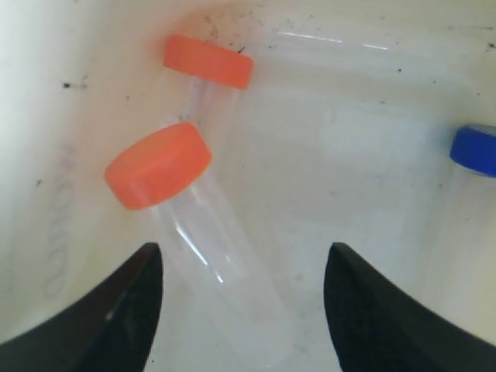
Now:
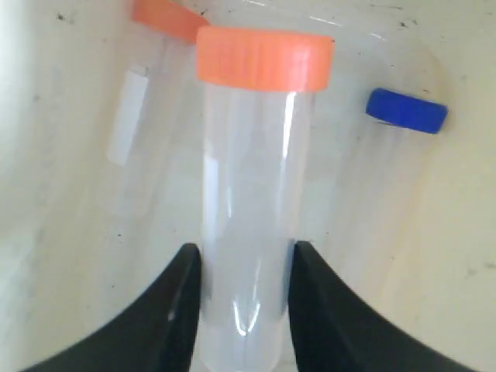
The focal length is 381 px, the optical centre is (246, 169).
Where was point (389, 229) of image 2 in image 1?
[486, 298]
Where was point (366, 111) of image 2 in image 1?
[451, 156]
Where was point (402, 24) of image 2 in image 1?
[491, 45]
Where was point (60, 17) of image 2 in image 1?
[65, 85]
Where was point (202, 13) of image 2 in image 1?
[239, 51]
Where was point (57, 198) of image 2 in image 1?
[84, 279]
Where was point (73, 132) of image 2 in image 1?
[98, 205]
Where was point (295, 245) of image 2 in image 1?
on the gripper
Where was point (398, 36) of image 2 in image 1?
[486, 59]
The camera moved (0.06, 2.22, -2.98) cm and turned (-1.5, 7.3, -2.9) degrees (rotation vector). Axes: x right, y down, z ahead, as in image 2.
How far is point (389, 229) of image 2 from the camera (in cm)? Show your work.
In image 1: (486, 298)
Lens distortion: small
With the camera's turn undone = (486, 298) rotated by (1.5, -7.3, 2.9) degrees = (415, 289)
Shift in y = 289 - 229 = 60 px
Pixels from centre = 289 - 169 = 120 px
Depth = (focal length × move down - pixels from centre × move ahead) / shift = (381 × 2.22 - 120 × (-2.98)) / 60 = (845.82 - (-357.6)) / 60 = 1203.42 / 60 = 20.1 cm
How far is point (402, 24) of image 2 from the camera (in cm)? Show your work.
In image 1: (491, 45)
Lens distortion: small
With the camera's turn undone = (491, 45) rotated by (1.5, -7.3, 2.9) degrees = (435, 54)
Shift in x = 435 - 402 = 33 px
Pixels from centre = 435 - 246 = 189 px
Depth = (focal length × move right - pixels from centre × move ahead) / shift = (381 × 0.06 - 189 × (-2.98)) / 33 = (22.86 - (-563.22)) / 33 = 586.08 / 33 = 17.8 cm
